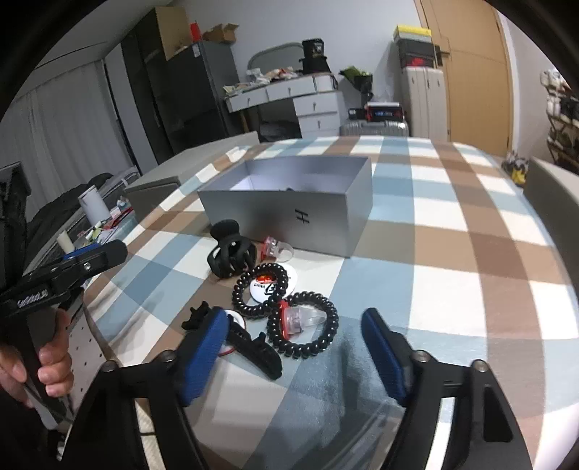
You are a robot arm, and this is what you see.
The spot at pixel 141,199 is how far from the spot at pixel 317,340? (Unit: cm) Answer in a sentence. The straight-line distance between the spot at pixel 317,340 and the spot at pixel 141,199 is 73.8 cm.
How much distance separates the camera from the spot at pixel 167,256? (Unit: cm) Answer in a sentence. Relative to the camera, the spot at pixel 167,256 sits at a depth of 26.9 cm.
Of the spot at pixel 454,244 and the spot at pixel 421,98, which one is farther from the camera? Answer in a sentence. Given the spot at pixel 421,98 and the spot at pixel 454,244, the farther one from the lens is the spot at pixel 421,98.
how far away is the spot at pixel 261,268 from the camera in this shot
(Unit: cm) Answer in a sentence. The spot at pixel 261,268 is at a depth of 19.1 cm.
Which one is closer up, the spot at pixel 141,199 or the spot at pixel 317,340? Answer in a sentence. For the spot at pixel 141,199 versus the spot at pixel 317,340, closer to the camera is the spot at pixel 317,340.
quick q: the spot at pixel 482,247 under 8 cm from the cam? no
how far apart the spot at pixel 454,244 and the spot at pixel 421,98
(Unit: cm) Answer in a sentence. The spot at pixel 454,244 and the spot at pixel 421,98 are 154.1 cm apart.
